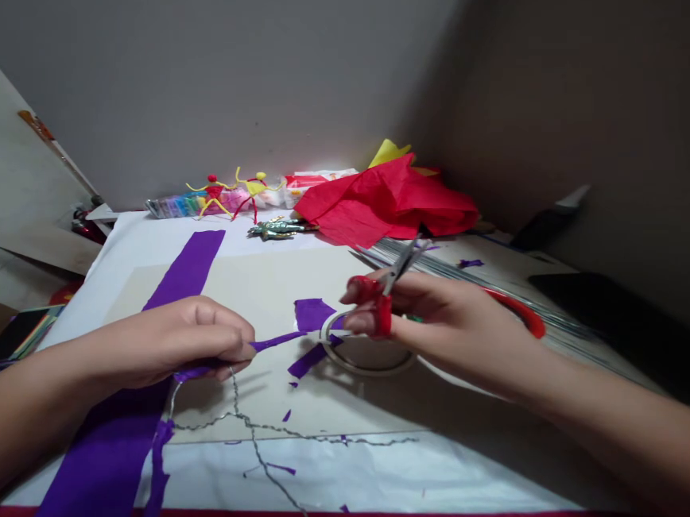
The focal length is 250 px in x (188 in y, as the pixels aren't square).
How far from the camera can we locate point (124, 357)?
0.10 metres

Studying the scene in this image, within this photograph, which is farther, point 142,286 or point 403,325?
point 142,286

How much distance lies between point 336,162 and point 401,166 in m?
0.18

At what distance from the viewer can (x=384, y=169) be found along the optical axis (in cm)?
46.3

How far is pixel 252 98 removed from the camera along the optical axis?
0.51 m

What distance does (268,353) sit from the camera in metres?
0.25

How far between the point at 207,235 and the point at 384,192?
1.081 ft

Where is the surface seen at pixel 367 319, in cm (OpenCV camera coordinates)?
(1.2, 5.3, 17.6)

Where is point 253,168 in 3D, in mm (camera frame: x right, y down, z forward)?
(-204, -279, 529)

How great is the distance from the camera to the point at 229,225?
464 millimetres

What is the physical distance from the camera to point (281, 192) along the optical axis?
1.690 ft

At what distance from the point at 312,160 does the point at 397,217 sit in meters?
0.27

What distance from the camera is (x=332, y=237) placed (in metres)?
0.43

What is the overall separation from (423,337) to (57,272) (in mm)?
1835

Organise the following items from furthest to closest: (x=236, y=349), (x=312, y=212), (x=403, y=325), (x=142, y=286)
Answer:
(x=312, y=212), (x=142, y=286), (x=403, y=325), (x=236, y=349)

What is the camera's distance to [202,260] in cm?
35.2

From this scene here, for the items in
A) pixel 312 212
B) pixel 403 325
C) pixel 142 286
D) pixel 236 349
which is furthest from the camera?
pixel 312 212

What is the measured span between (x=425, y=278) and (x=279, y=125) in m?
0.57

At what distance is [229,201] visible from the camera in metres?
0.49

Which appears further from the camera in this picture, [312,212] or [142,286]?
[312,212]

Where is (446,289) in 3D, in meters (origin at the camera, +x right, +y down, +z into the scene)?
(0.056, 0.025, 0.181)

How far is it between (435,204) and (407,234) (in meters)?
0.07
